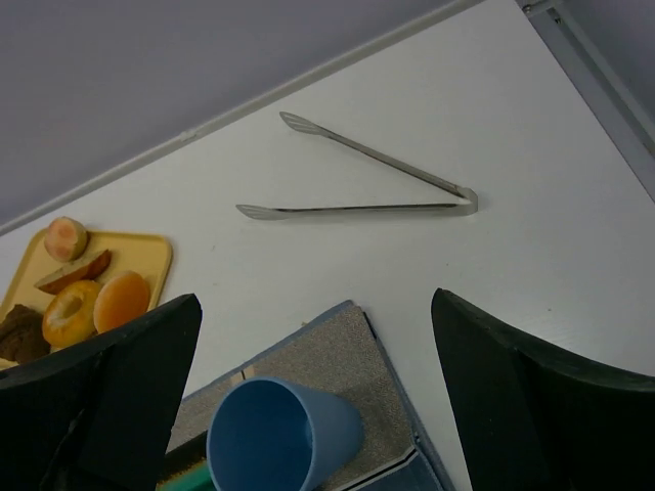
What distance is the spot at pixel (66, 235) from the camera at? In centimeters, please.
approximately 57.1 cm
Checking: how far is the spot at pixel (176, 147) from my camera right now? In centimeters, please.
approximately 63.3 cm
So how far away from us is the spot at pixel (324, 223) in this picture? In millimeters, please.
approximately 466 mm
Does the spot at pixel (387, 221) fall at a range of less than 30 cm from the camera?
no
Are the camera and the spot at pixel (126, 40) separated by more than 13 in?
yes
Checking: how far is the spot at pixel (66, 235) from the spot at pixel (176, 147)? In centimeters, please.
approximately 20.4 cm
